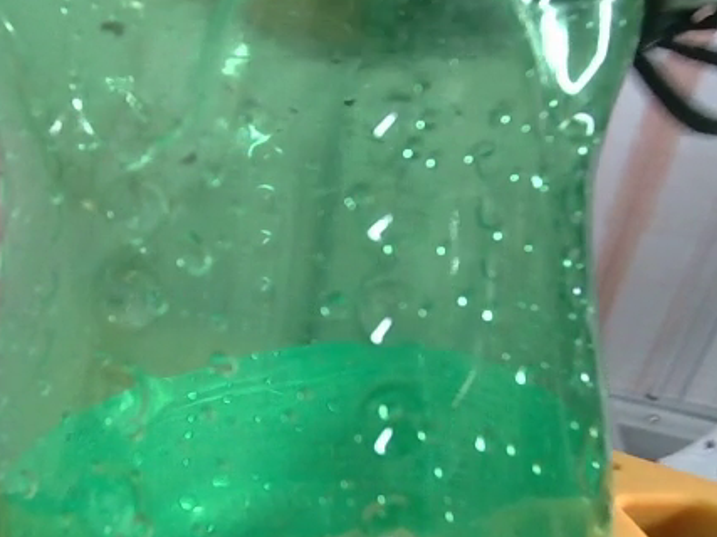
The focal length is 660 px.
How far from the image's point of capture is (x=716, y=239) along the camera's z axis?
2.212ft

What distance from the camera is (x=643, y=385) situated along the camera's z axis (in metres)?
0.767

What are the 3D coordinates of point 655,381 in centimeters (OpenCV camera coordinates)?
(32.2, 12.2, 76.3)

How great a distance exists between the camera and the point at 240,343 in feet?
0.148

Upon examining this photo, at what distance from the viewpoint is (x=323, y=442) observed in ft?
0.140

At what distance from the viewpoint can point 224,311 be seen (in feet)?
0.151

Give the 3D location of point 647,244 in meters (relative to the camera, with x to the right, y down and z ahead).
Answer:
(0.286, -0.026, 0.686)

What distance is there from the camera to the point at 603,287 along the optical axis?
71.5 cm

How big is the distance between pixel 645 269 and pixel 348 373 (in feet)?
2.352

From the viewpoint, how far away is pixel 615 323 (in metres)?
0.734

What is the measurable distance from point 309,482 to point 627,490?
4.7cm

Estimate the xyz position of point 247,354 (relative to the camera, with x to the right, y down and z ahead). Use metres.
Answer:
(-0.008, 0.006, 0.045)

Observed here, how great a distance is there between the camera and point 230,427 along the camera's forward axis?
43mm

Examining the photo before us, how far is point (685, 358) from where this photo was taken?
74.4cm
